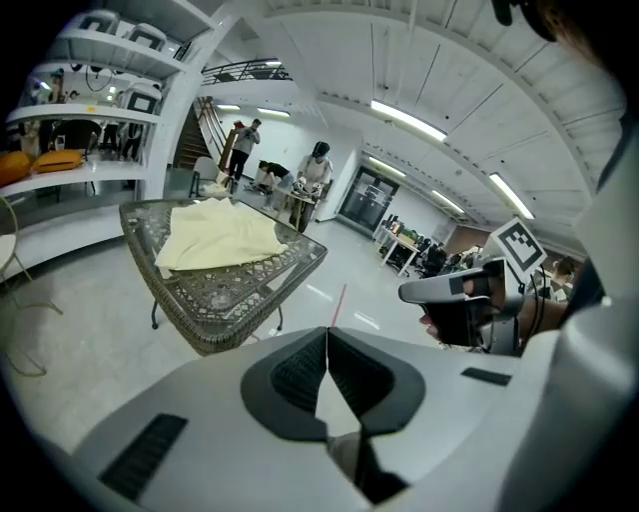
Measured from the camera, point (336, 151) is 3.8 meters away.
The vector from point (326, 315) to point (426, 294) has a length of 1.2 meters.
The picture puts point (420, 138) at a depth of 2.1 meters.
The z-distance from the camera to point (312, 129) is 3.7 meters.
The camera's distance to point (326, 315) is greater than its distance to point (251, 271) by 0.9 meters.
